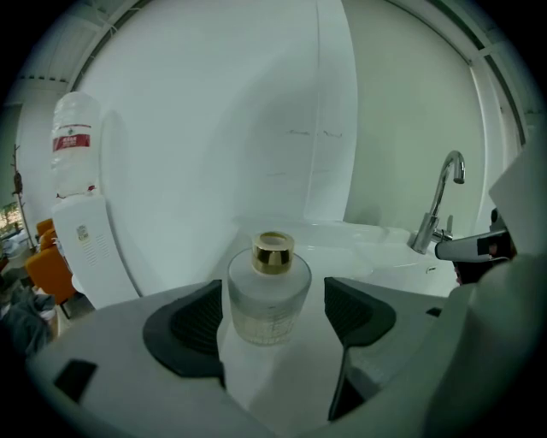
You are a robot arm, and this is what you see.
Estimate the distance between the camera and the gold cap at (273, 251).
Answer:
8.1 cm.
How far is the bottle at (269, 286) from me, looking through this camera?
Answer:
7.8 cm.
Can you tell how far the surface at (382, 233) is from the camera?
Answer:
27.7 cm.
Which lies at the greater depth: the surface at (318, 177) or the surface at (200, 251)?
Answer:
The surface at (200, 251).
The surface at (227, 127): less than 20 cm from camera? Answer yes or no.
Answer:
No.
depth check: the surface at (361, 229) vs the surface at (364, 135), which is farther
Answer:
The surface at (364, 135).
